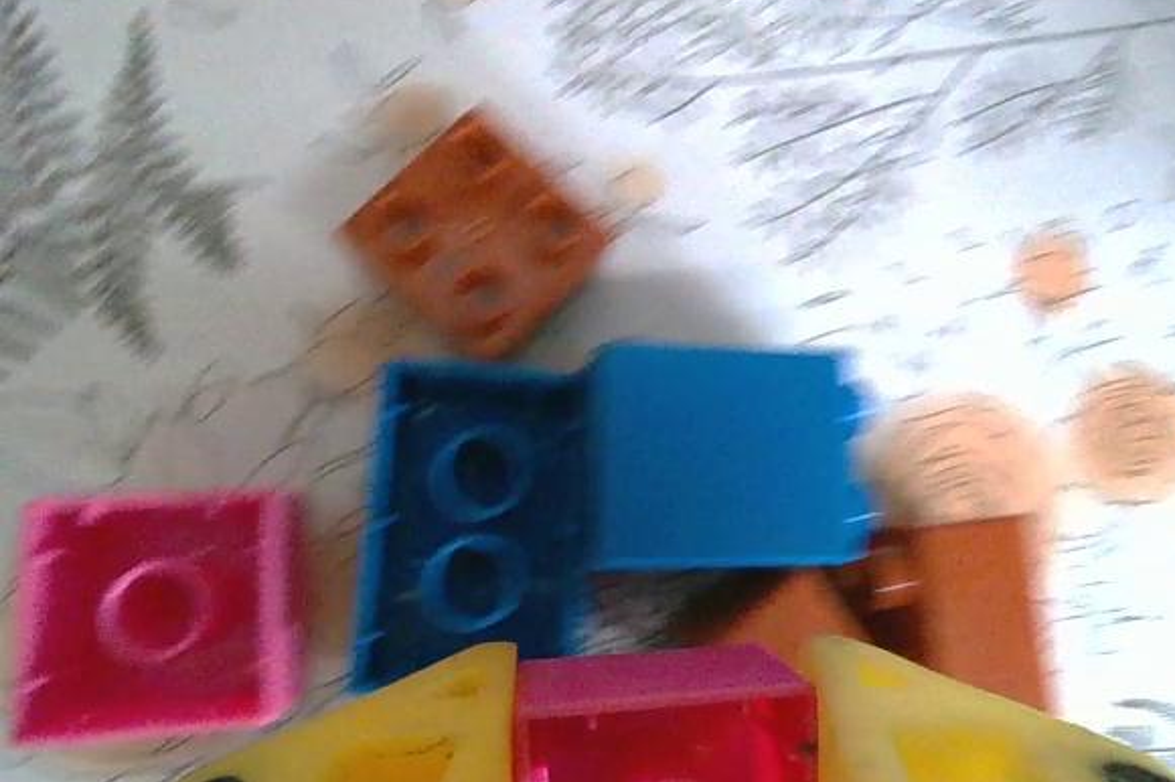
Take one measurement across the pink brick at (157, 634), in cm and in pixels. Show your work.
Physical size ≈ 3.2 cm
Endpoints: (153, 497), (161, 734)
Size in the image = √((161 - 153)² + (734 - 497)²) = 237 px
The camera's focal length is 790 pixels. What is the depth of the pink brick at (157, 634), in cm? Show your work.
Depth = focal length × physical size / size in the image = 790 × 3.2 / 237 = 10.7 cm
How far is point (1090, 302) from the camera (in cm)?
16.7
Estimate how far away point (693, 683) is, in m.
0.08
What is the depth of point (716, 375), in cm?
11.6
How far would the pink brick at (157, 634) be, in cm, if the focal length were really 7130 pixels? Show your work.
Depth = focal length × physical size / size in the image = 7130 × 3.2 / 237 = 96.3 cm
